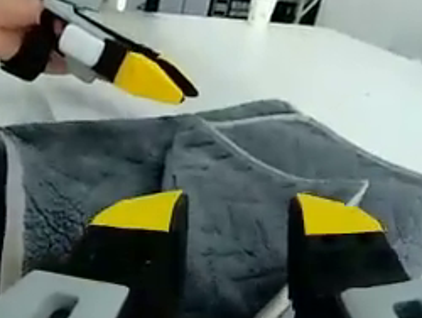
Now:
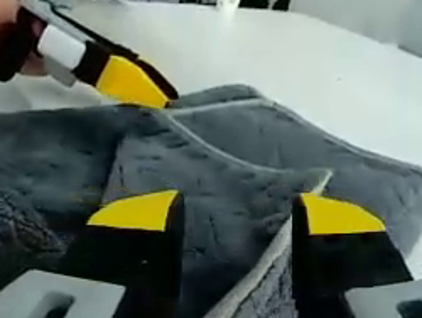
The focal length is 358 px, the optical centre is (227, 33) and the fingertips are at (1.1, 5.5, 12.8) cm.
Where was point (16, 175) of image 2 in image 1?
[72, 182]
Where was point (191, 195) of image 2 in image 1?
[237, 201]
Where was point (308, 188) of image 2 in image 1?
[344, 197]
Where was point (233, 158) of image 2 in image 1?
[273, 168]
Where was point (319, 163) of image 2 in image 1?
[353, 175]
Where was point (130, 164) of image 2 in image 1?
[181, 174]
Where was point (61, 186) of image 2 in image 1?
[114, 193]
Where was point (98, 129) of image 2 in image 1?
[147, 140]
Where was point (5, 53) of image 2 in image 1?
[31, 53]
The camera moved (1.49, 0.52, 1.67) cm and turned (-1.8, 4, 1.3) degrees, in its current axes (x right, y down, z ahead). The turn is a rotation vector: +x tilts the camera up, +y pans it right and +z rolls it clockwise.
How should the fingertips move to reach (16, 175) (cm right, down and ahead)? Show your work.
In image 1: (72, 182)
Lens distortion: too large to triangulate
Depth by eye ≈ 17.7 cm
Right of the camera ≈ -12.8 cm
Down from the camera ≈ 8.5 cm
Offset = (right, down, depth) - fingertips = (-12.8, 8.5, 17.7) - (1.1, 5.5, 12.8) = (-13.9, 3.0, 4.9) cm
Would closing now pinch that exact spot? no
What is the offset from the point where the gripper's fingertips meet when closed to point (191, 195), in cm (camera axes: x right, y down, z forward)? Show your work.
In image 1: (237, 201)
Lens distortion: too large to triangulate
Depth by eye ≈ 18.3 cm
Right of the camera ≈ -2.0 cm
Down from the camera ≈ 8.9 cm
Offset = (right, down, depth) - fingertips = (-2.0, 8.9, 18.3) - (1.1, 5.5, 12.8) = (-3.1, 3.4, 5.5) cm
Would closing now pinch that exact spot? no
